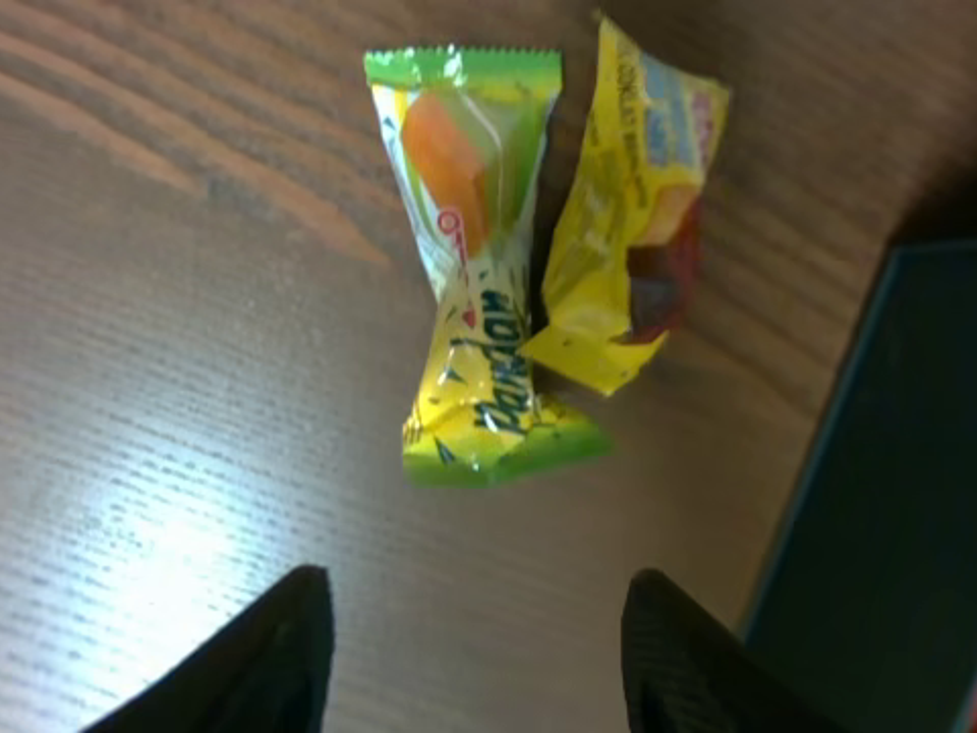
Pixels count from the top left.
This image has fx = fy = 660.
If the image were rotated 180 degrees in its own plane, which side of the yellow packet @ <623, 255> would the green-and-yellow snack packet @ <461, 98> be on, right or left?
right
If a tool must reach the yellow packet @ <623, 255> from the side not facing the green-and-yellow snack packet @ <461, 98>, is that right or left, from the camera's view?
right
